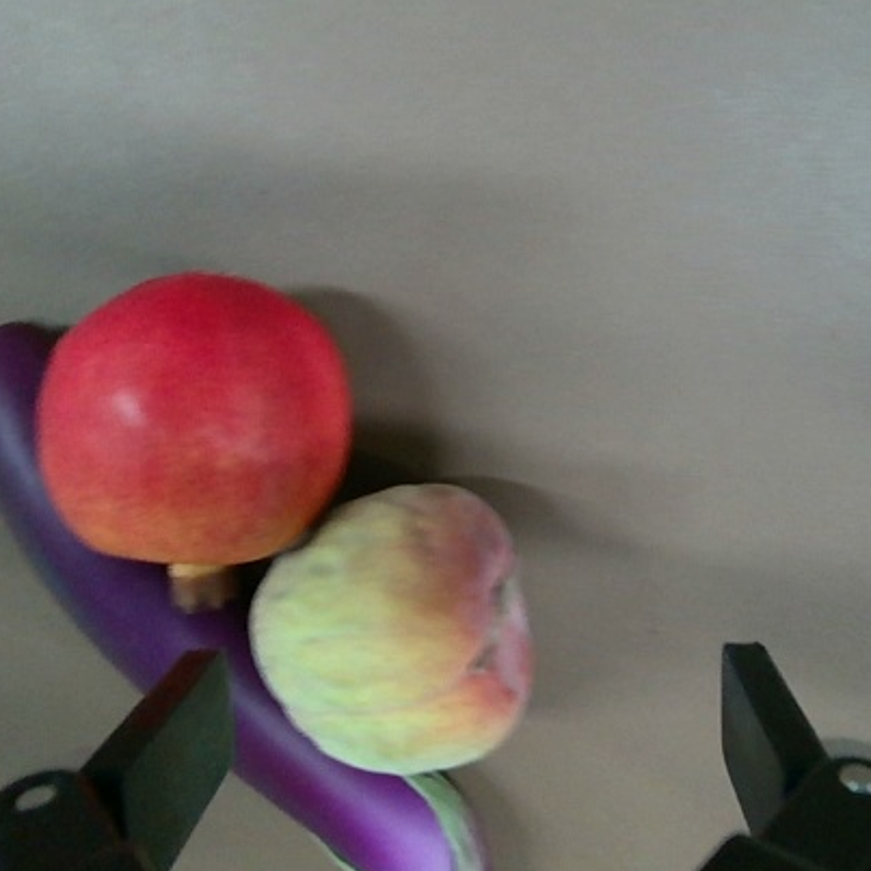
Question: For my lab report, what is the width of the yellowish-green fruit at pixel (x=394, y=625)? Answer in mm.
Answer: About 68mm

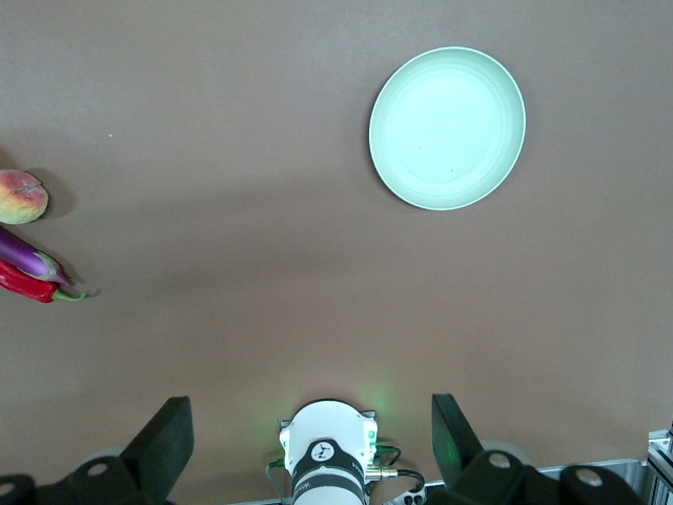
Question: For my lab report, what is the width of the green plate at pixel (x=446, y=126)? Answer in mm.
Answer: About 226mm

